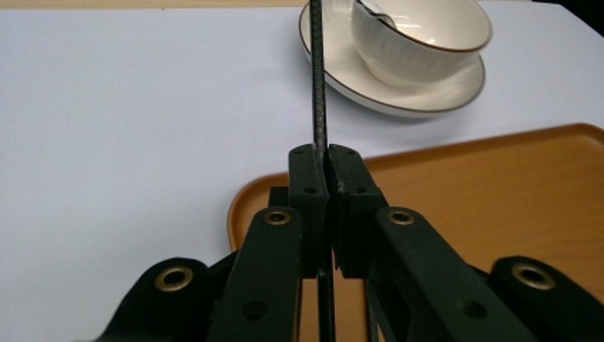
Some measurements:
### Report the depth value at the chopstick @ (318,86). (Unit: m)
0.107 meters

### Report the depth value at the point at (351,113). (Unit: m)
0.270 meters

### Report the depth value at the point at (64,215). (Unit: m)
0.181 meters

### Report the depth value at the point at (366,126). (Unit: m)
0.266 meters

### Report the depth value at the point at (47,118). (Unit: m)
0.214 meters

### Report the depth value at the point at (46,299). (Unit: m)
0.157 meters

